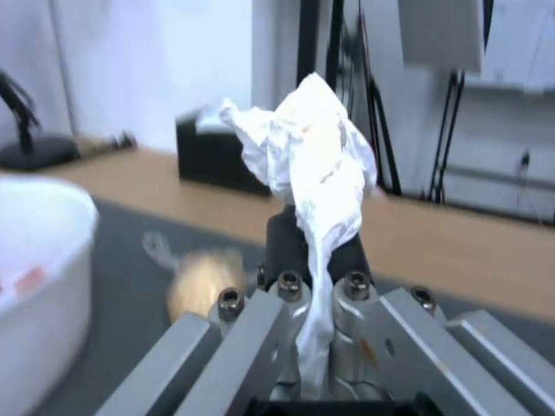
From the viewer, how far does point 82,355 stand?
282 millimetres

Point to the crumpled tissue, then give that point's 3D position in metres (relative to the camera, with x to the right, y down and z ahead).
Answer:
(312, 154), at (0.015, -0.017, 0.129)

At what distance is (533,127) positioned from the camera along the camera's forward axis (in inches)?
87.64

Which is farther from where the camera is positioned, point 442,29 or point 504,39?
point 504,39

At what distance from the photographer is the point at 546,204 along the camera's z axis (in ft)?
7.548

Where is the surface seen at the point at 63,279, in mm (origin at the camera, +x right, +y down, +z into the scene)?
(-178, 45, 245)

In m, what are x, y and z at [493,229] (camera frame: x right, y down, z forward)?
(0.386, 0.029, 0.519)

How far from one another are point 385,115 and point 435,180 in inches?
24.96

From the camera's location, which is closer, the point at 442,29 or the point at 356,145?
the point at 356,145

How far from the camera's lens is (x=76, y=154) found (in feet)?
2.202

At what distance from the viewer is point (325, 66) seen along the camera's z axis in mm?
1187

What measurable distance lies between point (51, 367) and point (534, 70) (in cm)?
276.9

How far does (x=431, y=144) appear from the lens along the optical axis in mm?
2517

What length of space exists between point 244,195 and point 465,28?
4.097 feet

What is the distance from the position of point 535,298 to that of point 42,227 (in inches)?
23.70

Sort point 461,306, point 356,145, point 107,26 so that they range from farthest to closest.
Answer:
point 107,26, point 461,306, point 356,145

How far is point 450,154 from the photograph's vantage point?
2.466m

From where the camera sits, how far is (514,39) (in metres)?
2.016
